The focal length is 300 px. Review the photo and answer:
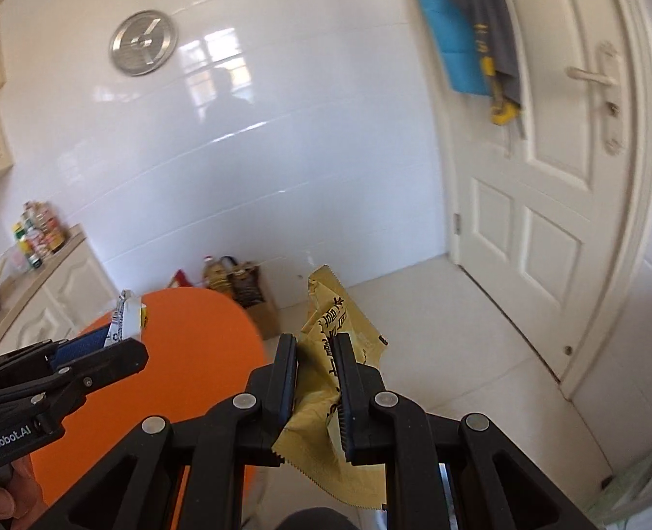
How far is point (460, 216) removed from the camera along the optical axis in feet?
4.181

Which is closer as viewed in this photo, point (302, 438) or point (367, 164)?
point (302, 438)

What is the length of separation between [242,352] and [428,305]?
1084mm

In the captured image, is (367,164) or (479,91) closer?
(479,91)

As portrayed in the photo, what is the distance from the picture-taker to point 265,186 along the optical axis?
46.93 inches

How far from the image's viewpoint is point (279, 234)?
51.75 inches

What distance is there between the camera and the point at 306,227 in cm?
132.3

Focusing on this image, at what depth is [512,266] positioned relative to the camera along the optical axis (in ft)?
3.233

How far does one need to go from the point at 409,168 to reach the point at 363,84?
430mm

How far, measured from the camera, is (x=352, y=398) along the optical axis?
7.6 centimetres

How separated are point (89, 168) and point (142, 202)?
12.49 inches

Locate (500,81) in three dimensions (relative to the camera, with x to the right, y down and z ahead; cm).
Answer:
(46.1, -47.4, 57.4)

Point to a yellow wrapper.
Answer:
[332,330]

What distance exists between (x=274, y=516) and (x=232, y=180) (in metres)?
1.244

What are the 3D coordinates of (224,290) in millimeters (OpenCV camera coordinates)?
(-438, 111, 1238)

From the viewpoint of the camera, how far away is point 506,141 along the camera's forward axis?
2.528ft

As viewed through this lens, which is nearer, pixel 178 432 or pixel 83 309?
pixel 178 432

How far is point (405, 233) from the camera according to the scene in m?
1.447
